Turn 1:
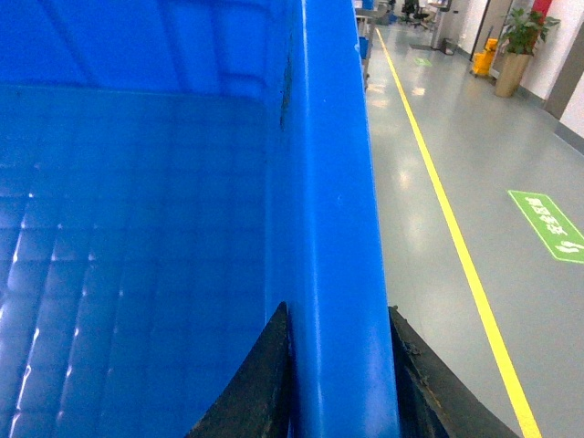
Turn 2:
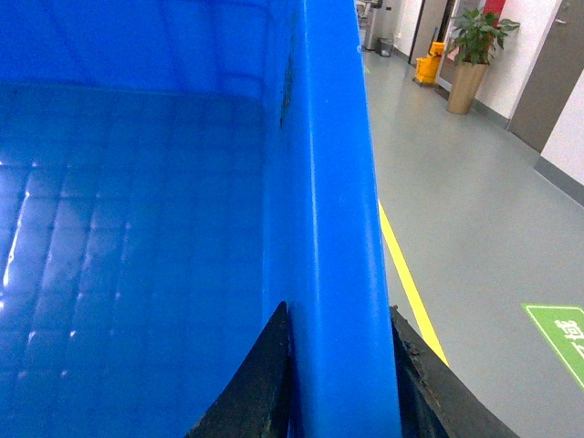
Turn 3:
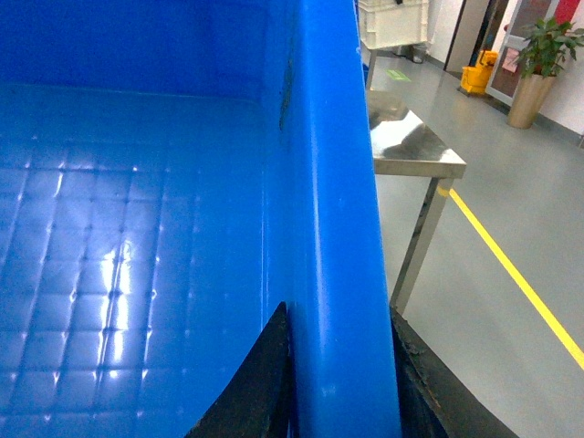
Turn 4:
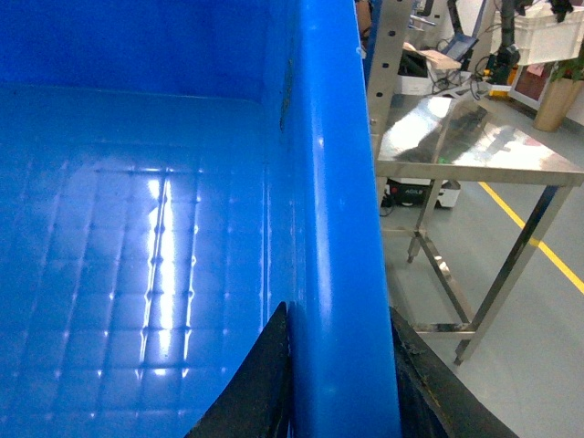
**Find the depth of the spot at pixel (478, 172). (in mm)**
868 millimeters.

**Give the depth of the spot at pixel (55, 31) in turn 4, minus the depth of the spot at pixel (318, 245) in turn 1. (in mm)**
141 millimeters.

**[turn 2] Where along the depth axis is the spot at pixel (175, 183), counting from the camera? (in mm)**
244 millimeters.

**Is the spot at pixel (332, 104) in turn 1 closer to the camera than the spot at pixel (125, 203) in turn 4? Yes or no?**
Yes.

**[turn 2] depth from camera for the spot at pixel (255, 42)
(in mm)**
219 millimeters.

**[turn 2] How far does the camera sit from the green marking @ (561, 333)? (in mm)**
1413 millimeters.

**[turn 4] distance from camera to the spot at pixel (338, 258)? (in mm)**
73 millimeters.

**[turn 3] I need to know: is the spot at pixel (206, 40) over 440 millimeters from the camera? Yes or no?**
No.

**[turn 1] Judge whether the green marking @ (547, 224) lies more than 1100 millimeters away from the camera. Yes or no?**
Yes.

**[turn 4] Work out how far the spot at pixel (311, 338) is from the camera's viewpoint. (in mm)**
69 millimeters.

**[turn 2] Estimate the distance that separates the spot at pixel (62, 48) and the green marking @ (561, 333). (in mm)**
1745 millimeters.

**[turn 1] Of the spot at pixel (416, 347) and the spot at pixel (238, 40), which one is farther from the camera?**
The spot at pixel (238, 40).

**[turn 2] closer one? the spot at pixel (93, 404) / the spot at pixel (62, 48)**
The spot at pixel (93, 404).

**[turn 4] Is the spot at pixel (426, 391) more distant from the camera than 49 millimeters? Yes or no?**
Yes.

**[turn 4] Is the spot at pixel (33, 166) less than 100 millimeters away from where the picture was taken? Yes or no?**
No.

